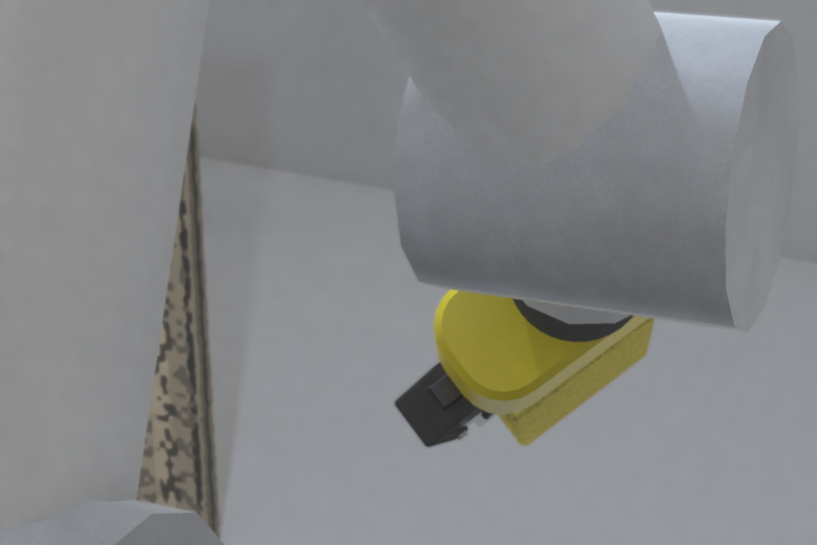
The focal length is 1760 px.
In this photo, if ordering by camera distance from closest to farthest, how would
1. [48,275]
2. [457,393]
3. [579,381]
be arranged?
[48,275], [457,393], [579,381]

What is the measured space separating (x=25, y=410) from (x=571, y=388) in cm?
41.0

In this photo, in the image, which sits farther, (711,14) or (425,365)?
(711,14)

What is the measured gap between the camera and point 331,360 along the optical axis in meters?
3.31

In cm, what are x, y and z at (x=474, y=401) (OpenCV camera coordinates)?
(2.4, 4.6, 63.4)

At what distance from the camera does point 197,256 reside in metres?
2.48

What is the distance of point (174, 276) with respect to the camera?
8.143ft

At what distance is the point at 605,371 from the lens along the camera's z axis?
2.473ft

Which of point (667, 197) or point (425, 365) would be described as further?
point (425, 365)

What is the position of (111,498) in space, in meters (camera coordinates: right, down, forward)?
(-0.060, 0.046, 0.356)

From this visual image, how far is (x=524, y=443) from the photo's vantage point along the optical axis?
791 millimetres

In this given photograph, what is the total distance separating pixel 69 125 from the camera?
0.34 meters

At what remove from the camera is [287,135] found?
4.44 m

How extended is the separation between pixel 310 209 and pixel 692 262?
12.310 ft

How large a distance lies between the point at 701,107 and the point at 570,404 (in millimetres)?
350

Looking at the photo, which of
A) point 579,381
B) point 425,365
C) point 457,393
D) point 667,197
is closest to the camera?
point 667,197

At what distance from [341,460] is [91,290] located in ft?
8.48

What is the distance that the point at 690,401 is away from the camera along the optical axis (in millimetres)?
3117

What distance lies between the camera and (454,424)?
0.65 meters

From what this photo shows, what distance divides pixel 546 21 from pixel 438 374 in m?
0.25

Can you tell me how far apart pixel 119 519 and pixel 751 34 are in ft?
0.69

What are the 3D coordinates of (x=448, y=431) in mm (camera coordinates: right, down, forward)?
(15, 59, 656)

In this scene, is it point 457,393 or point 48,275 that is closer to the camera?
point 48,275
